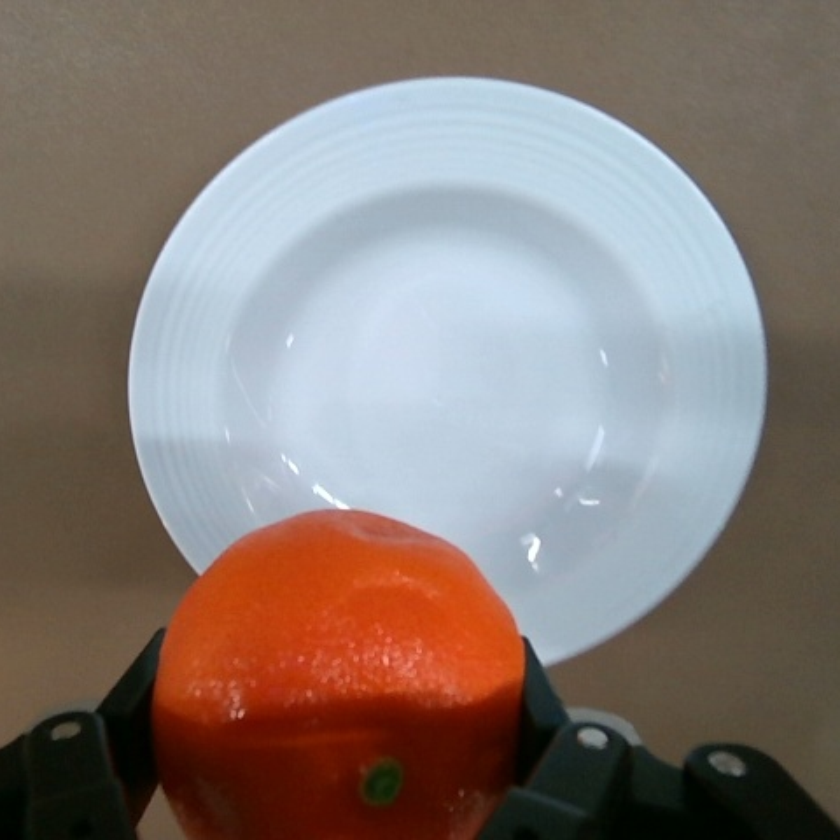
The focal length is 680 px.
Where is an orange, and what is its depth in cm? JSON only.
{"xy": [336, 700], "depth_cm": 10.7}
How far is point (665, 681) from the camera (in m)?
0.307
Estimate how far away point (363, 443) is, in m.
0.262
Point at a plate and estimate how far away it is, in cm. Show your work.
Pixel: (454, 310)
Opposite edges: (152, 271), (759, 433)
Span in pixels = √((759 - 152)² + (433 - 271)²) = 628 px
Actual span ≈ 20.9 cm
Depth = focal length × actual span / span in pixels = 680 × 20.9 / 628 = 22.6 cm
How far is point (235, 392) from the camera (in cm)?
24.1
